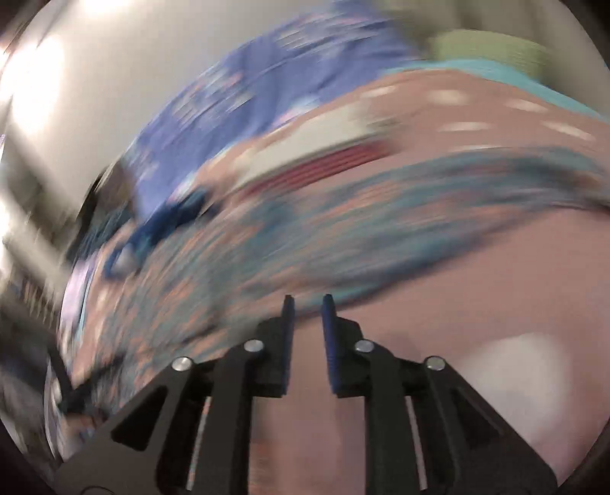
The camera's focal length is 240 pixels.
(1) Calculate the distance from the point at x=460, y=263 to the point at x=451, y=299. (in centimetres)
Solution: 2.6 cm
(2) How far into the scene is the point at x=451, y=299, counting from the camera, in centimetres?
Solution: 12.0 cm
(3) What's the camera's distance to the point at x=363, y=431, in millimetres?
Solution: 101 mm
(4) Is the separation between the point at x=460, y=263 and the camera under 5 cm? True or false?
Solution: false
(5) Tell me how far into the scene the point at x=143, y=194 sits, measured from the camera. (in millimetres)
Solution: 975 mm
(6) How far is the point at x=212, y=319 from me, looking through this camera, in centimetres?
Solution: 22.8 cm
